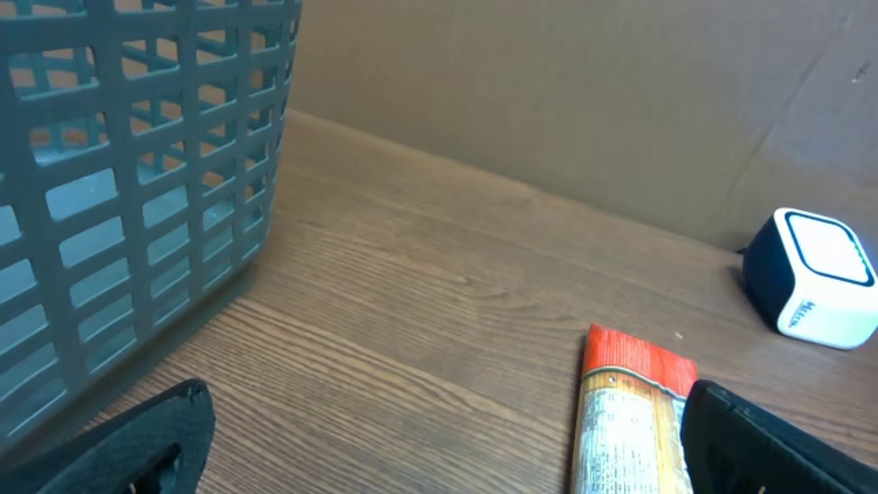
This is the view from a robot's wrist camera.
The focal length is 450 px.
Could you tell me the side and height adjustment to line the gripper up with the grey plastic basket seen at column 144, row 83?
113 mm left; 55 mm up
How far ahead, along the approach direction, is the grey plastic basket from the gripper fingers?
110 mm
